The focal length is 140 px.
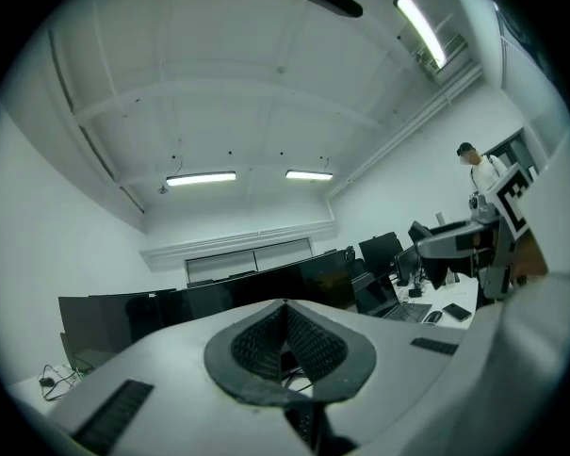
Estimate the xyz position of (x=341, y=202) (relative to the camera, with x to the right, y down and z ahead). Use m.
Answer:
(1.810, -0.838, 4.338)

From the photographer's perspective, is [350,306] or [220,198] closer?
[350,306]

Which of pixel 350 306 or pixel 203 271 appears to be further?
pixel 203 271

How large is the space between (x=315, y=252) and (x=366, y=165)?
117.50 inches

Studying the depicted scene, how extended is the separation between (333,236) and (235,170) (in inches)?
152.16

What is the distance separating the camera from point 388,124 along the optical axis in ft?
7.84

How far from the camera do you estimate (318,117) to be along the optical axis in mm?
2287

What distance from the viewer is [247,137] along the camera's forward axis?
7.722 ft

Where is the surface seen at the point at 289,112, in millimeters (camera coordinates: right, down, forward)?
(79, -2022, 2092)

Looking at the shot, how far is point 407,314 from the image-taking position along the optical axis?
21.82 inches

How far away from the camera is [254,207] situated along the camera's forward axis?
3.91 metres

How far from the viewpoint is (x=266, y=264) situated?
4027 mm

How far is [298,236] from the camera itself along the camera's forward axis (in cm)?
447.0

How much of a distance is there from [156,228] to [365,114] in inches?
215.13

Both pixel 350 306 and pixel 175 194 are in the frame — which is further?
pixel 175 194

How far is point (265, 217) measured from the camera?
12.912ft

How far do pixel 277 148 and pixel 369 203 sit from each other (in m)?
2.74

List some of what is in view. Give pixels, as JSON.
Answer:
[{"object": "person", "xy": [477, 170]}]
